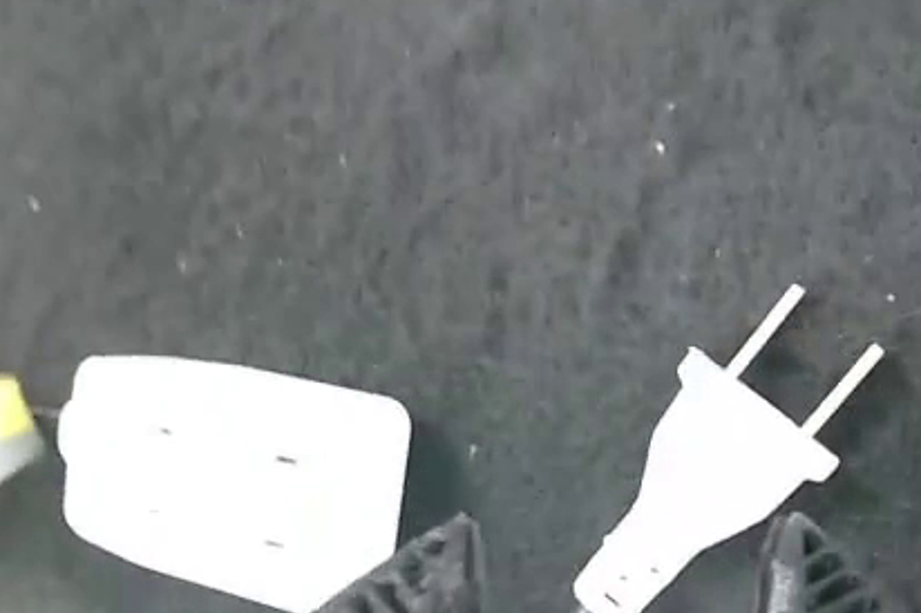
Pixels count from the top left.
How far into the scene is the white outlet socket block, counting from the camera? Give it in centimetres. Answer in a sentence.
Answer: The white outlet socket block lies at roughly 14.4 centimetres from the camera.
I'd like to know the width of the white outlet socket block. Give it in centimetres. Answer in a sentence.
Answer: The width of the white outlet socket block is 3.2 centimetres.
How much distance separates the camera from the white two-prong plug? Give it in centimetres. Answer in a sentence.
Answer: By my estimate, the white two-prong plug is 13.9 centimetres from the camera.
